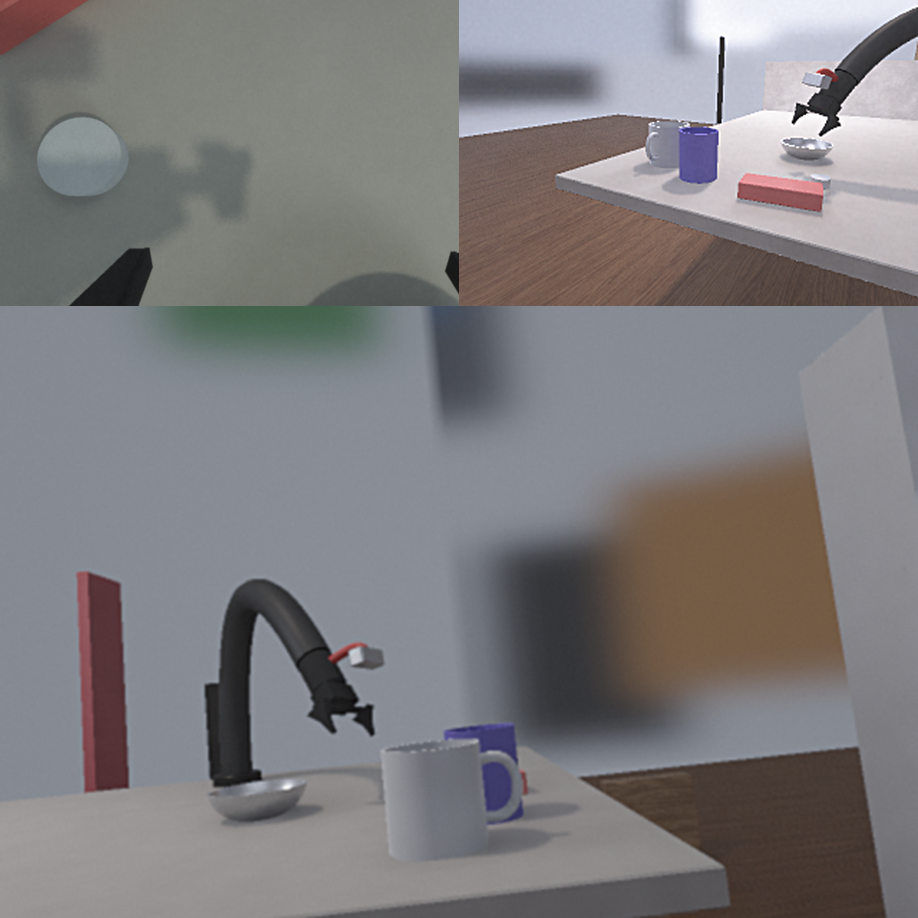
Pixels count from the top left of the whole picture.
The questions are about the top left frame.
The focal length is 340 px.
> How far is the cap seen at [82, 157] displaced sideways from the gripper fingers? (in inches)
3.6 inches to the left.
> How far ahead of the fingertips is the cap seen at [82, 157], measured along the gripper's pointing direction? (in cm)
Approx. 6.9 centimeters.
